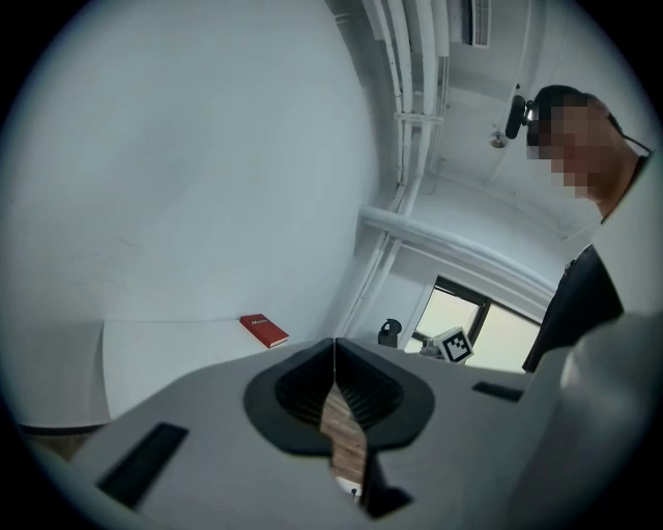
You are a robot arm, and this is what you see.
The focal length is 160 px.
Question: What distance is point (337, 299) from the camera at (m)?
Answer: 2.05

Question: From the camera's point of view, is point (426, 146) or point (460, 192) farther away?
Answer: point (460, 192)

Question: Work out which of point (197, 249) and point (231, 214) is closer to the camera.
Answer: point (197, 249)

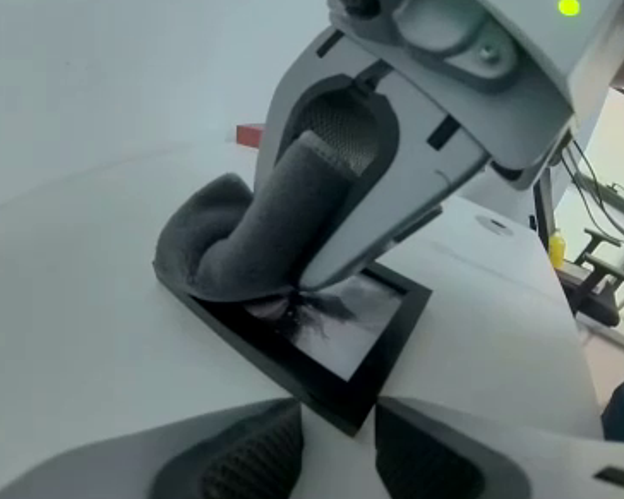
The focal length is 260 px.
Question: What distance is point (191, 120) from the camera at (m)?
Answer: 0.42

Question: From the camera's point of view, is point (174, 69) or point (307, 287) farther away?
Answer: point (174, 69)

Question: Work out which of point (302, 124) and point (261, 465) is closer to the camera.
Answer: point (261, 465)

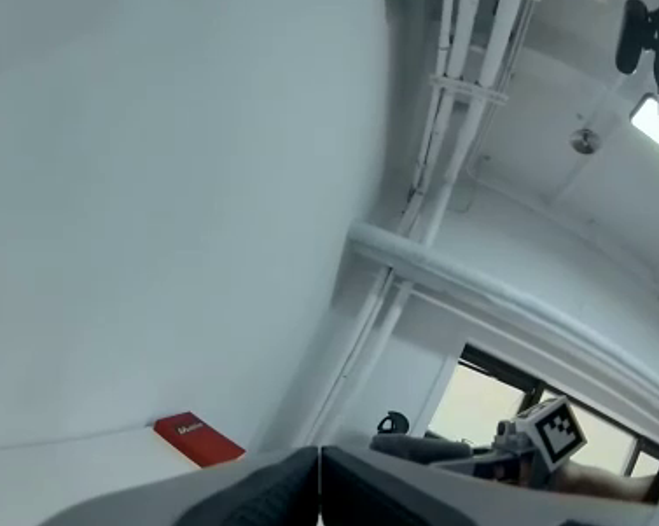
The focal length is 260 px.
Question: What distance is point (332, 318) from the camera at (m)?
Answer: 2.04

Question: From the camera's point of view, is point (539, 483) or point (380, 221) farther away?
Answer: point (380, 221)

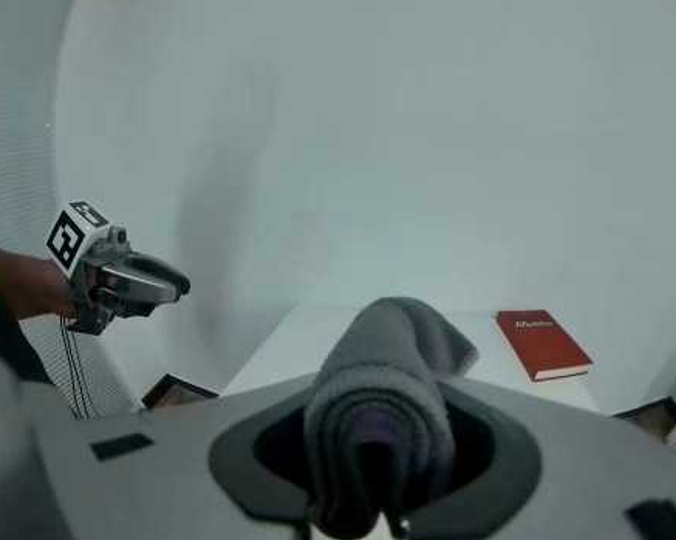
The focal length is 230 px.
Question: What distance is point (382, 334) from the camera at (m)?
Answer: 0.09

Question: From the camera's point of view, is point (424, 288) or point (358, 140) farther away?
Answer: point (424, 288)

